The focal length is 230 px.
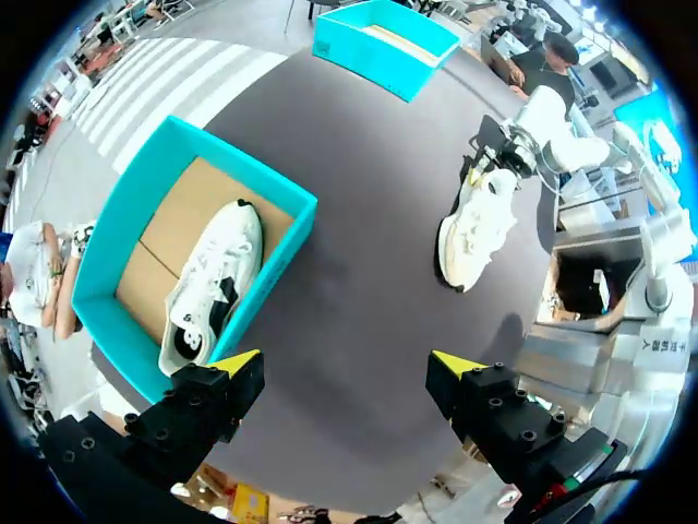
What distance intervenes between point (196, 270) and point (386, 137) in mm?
443

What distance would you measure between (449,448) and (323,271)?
582mm

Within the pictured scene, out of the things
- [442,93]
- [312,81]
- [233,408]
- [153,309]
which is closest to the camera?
[233,408]

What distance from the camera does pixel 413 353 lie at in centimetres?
42.4

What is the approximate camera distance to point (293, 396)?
0.38 meters

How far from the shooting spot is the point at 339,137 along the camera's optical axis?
41.8cm

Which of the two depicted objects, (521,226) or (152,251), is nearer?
(152,251)

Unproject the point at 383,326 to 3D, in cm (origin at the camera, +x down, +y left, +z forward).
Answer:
(11.0, -6.7, 41.4)

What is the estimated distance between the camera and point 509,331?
48.2 centimetres

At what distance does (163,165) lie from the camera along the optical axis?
0.916 feet

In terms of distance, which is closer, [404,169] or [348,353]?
[348,353]

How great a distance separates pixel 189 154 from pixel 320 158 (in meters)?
0.26

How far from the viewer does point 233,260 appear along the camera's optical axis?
0.980 ft

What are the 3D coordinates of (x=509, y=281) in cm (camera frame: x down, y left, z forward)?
(3.5, -42.0, 48.7)

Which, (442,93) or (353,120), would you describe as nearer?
(353,120)

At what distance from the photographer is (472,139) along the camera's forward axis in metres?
0.49

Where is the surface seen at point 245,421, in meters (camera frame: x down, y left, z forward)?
(0.307, 0.201, 0.351)

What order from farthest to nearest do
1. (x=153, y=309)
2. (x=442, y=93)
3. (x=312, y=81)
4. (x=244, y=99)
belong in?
(x=442, y=93), (x=312, y=81), (x=244, y=99), (x=153, y=309)

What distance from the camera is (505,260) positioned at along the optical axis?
1.596 ft

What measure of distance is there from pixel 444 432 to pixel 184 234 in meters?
0.73

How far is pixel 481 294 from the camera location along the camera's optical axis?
0.46 meters

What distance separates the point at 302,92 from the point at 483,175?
44.5 centimetres

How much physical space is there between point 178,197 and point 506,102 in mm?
1109
